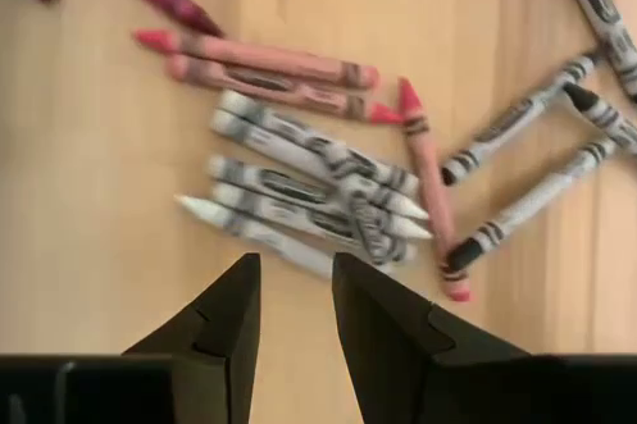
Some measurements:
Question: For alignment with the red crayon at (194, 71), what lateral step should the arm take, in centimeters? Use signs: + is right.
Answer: -3.6

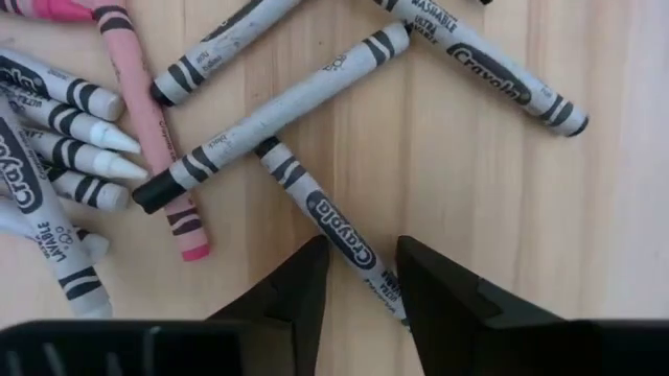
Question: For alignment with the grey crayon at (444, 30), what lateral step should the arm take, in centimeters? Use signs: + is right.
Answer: 1.9

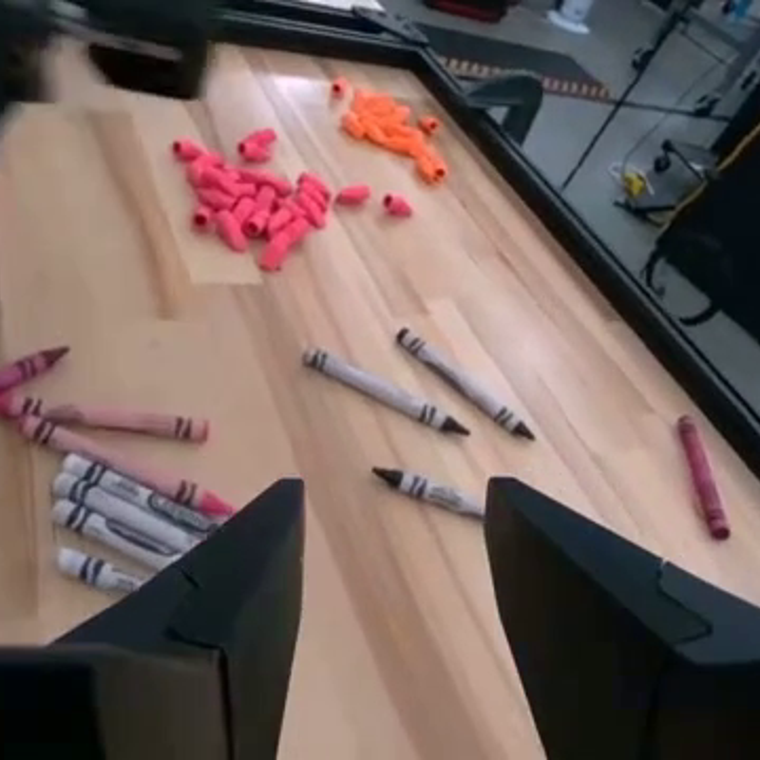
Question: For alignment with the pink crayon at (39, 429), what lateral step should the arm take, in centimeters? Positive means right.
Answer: -13.0

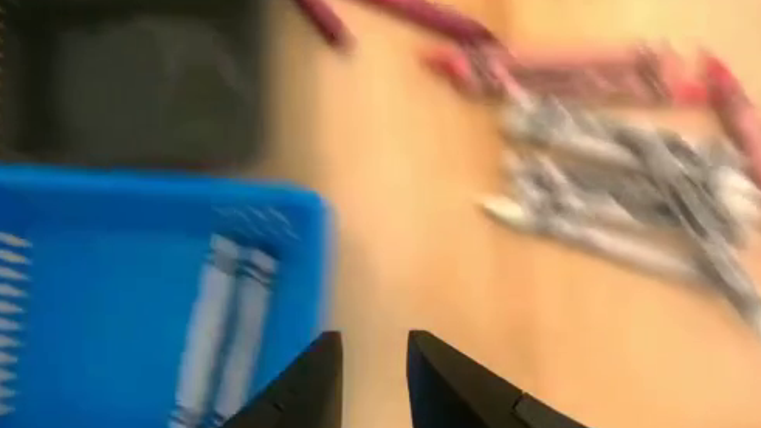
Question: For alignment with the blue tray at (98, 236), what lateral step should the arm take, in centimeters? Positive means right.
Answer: -11.1

